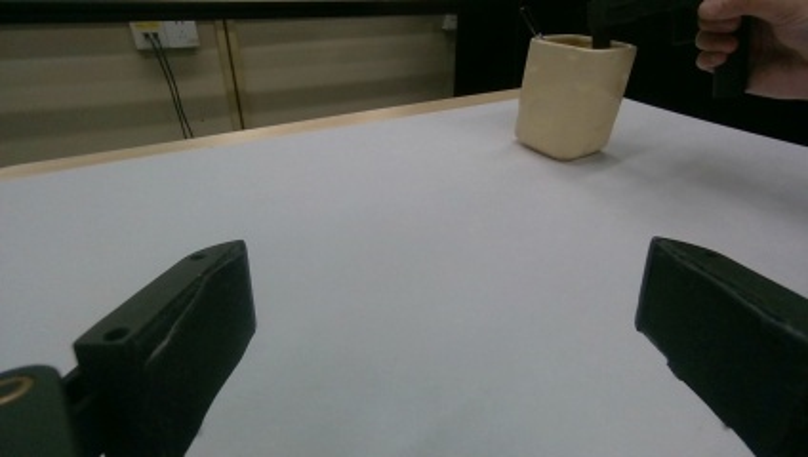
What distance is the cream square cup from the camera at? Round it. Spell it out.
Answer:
thirty-eight centimetres
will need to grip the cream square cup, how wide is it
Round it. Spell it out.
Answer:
nine centimetres
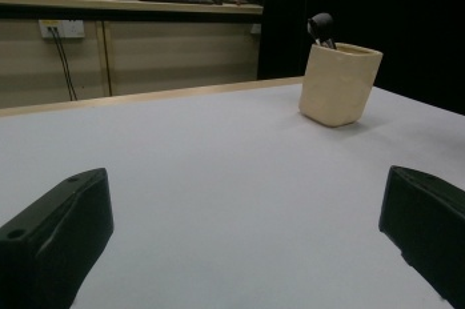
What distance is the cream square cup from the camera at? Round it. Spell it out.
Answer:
thirty-nine centimetres
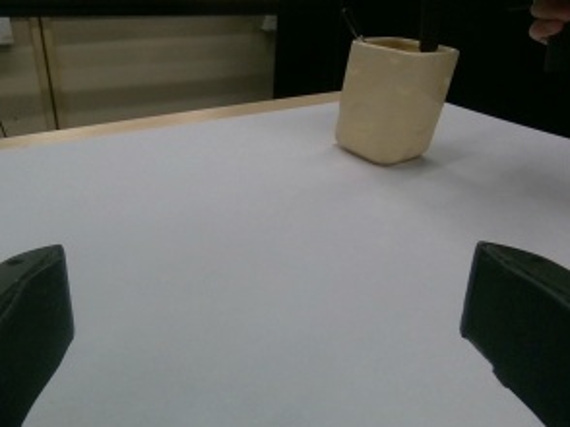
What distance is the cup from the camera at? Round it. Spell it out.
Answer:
thirty-eight centimetres
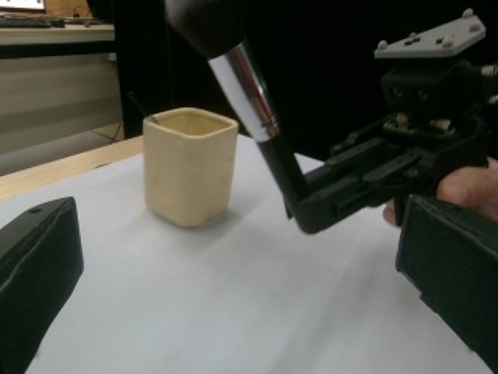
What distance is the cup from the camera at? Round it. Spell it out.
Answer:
thirty-two centimetres
